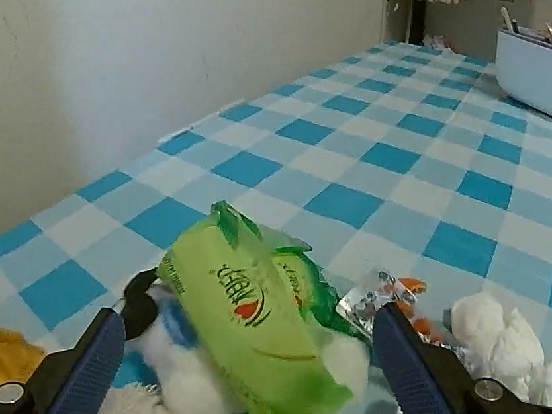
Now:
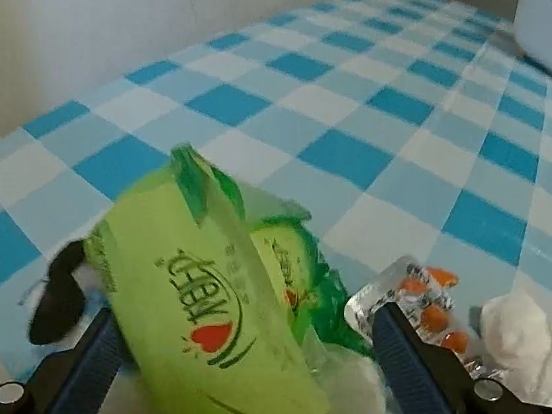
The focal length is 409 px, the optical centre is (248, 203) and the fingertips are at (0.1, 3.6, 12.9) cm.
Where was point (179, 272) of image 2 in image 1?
[224, 276]
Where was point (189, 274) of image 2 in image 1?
[231, 277]
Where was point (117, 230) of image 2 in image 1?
[180, 255]
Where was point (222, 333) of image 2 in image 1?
[253, 307]
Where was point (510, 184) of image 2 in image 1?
[484, 212]
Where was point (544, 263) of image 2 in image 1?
[511, 272]
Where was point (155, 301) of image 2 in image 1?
[210, 293]
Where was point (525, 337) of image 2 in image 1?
[483, 322]
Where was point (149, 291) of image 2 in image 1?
[206, 288]
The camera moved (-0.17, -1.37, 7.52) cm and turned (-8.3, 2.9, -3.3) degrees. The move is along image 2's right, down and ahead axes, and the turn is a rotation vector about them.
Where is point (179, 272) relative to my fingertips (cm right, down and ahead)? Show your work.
Same point in image 1: (224, 276)
Lens distortion: small
Corrected for the turn = (224, 276) rotated by (8.3, -2.9, 3.3) degrees = (201, 214)
Disparity in y = 214 − 272 = -58 px
Pixels from centre = 214 − 203 = 11 px
Depth = (focal length × move down − pixels from centre × move ahead) / disparity = (409 × (-1.37) − 11 × 7.52) / (-58) = (-560.33 − 82.72) / (-58) = -643.05 / (-58) = 11.1 cm
Right of the camera = (x − centre x) × depth / focal length = (179 − 248) × 11.1 / 409 = -1.9 cm
Down from the camera = (y − centre y) × depth / focal length = (272 − 203) × 11.1 / 409 = 1.9 cm
From the fingertips = (right, down, depth) − fingertips = (-1.9, 1.9, 11.1) − (0.1, 3.6, 12.9) = (-2.0, -1.7, -1.8) cm
Would closing now pinch that exact spot? no
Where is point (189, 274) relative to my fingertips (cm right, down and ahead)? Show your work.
Same point in image 1: (231, 277)
Lens distortion: small
Corrected for the turn = (231, 277) rotated by (8.3, -2.9, 3.3) degrees = (208, 215)
Disparity in y = 215 − 274 = -59 px
Pixels from centre = 215 − 203 = 12 px
Depth = (focal length × move down − pixels from centre × move ahead) / disparity = (409 × (-1.37) − 12 × 7.52) / (-59) = (-560.33 − 90.24) / (-59) = -650.57 / (-59) = 11.0 cm
Right of the camera = (x − centre x) × depth / focal length = (189 − 248) × 11.0 / 409 = -1.6 cm
Down from the camera = (y − centre y) × depth / focal length = (274 − 203) × 11.0 / 409 = 1.9 cm
From the fingertips = (right, down, depth) − fingertips = (-1.6, 1.9, 11.0) − (0.1, 3.6, 12.9) = (-1.7, -1.7, -1.9) cm
Would closing now pinch that exact spot? no
